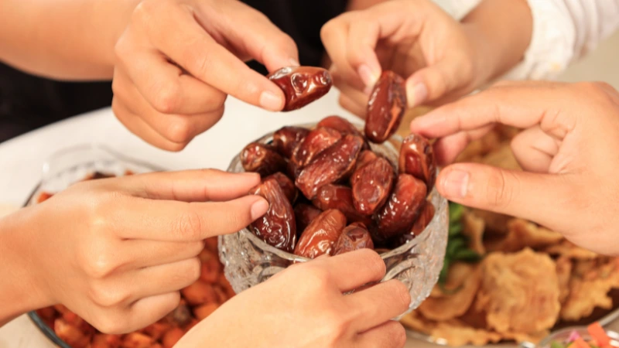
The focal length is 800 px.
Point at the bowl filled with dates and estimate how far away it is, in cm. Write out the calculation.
Position in the image: (344, 197)
Opposite edges: (219, 237), (435, 179)
Apparent size = sqrt((435 - 219)^2 + (237 - 179)^2) = 224 px
Physical size ≈ 12.9 cm
Depth = focal length * physical size / apparent size = 800 * 12.9 / 224 = 46.1 cm
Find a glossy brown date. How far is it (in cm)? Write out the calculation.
Position in the image: (275, 217)
Opposite edges: (268, 179), (284, 250)
Apparent size = sqrt((284 - 268)^2 + (250 - 179)^2) = 73 px
Physical size ≈ 4.1 cm
Depth = focal length * physical size / apparent size = 800 * 4.1 / 73 = 44.9 cm
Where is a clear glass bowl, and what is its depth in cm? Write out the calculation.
Position in the image: (398, 261)
Opposite edges: (219, 249), (446, 241)
Apparent size = sqrt((446 - 219)^2 + (249 - 241)^2) = 227 px
Physical size ≈ 12.7 cm
Depth = focal length * physical size / apparent size = 800 * 12.7 / 227 = 44.8 cm
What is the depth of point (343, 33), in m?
0.571
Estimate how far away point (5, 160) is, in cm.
63.8
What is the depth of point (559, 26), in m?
0.651
